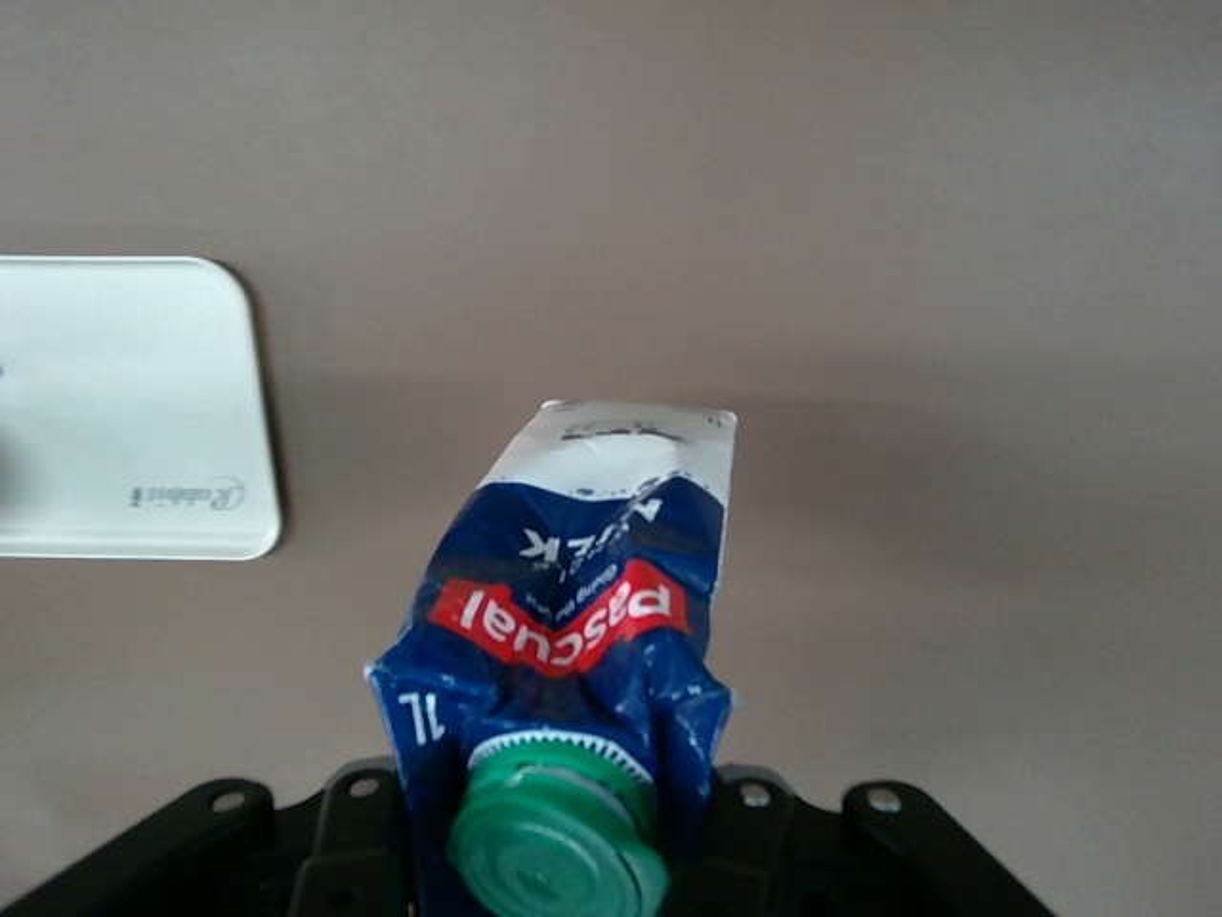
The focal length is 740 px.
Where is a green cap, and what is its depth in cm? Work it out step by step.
Position in the image: (554, 830)
Endpoints: (453, 828), (653, 828)
Size in pixels = 653 - 453 = 200 px
True size ~ 3.0 cm
Distance = focal length * true size / size in pixels = 740 * 3.0 / 200 = 11.1 cm
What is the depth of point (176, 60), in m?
0.45
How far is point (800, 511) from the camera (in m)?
0.54
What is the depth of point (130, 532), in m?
0.55
